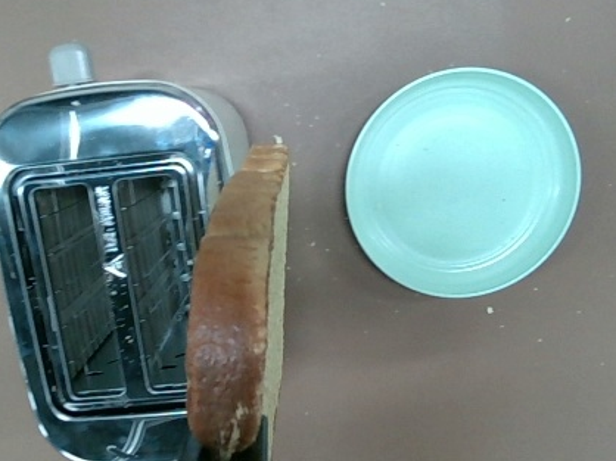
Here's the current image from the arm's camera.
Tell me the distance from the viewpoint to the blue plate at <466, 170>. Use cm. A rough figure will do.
50

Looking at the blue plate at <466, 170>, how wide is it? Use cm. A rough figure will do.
20

